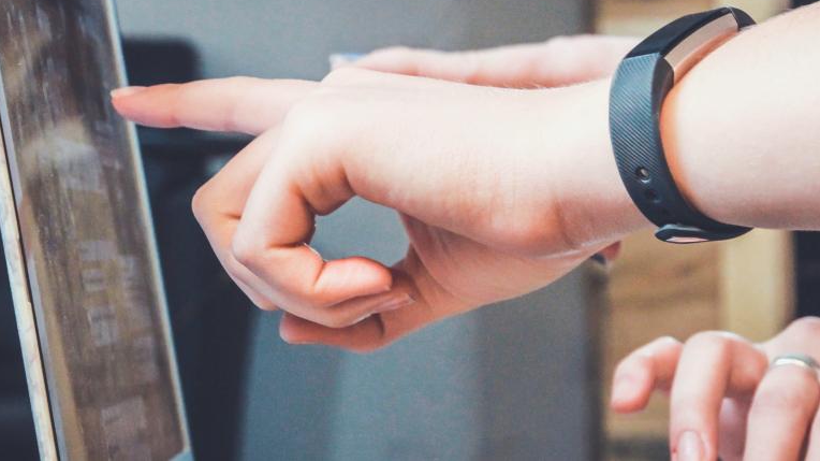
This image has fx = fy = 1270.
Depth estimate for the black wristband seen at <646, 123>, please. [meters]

0.367 meters, roughly.

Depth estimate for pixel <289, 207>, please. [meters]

0.393 meters, roughly.

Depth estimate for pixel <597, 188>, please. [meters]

0.381 meters, roughly.

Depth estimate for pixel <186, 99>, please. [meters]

0.445 meters, roughly.

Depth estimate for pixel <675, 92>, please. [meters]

0.377 meters, roughly.

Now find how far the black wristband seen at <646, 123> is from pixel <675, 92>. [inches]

~0.7 inches

